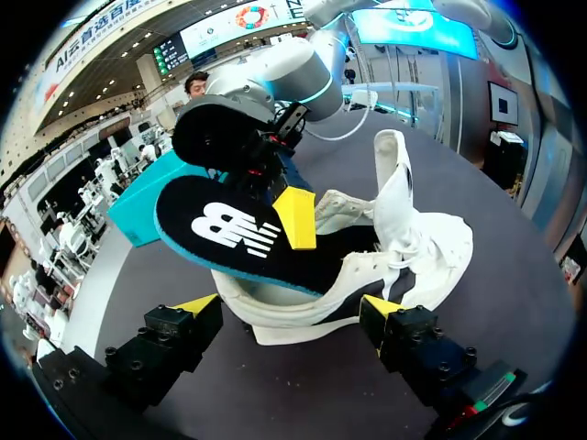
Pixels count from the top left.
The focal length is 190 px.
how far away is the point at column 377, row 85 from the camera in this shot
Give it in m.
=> About 1.574 metres.
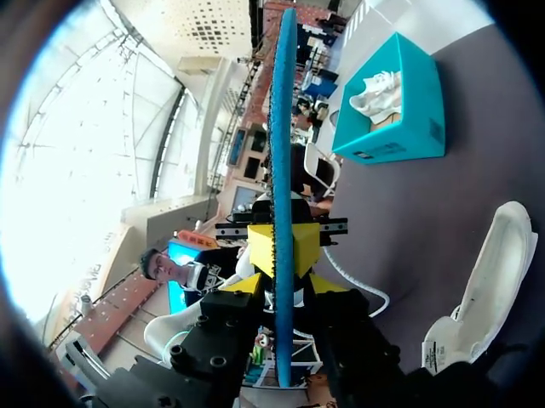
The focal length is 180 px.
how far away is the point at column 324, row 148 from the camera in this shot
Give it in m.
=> About 3.823 metres.
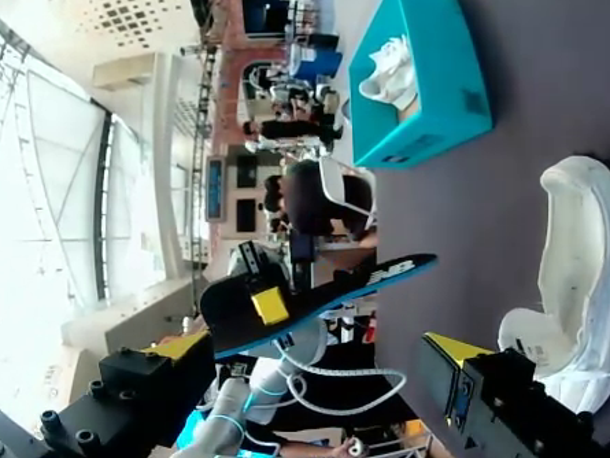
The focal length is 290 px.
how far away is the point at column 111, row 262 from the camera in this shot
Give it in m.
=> About 6.829 metres.
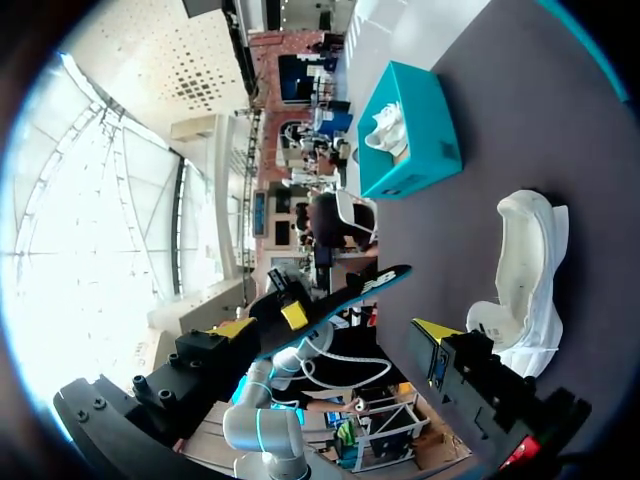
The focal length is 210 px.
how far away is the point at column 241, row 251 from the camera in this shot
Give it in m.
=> About 7.464 metres.
